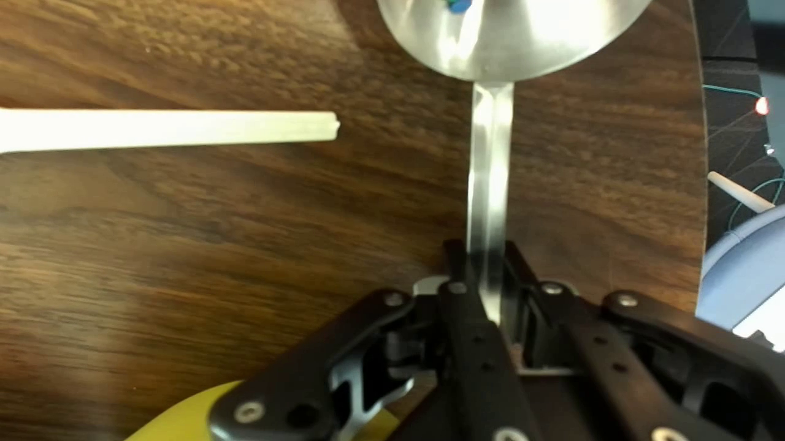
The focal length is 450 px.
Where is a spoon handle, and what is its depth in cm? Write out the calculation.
Pixel: (492, 103)
Endpoints: (467, 201), (507, 203)
Size in pixels = sqrt((507 - 467)^2 + (203 - 201)^2) = 40 px
Real size ≈ 1.3 cm
Depth = focal length * real size / size in pixels = 450 * 1.3 / 40 = 14.6 cm
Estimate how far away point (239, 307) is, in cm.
16.4
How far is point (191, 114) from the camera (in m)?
0.135
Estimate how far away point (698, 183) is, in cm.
18.9
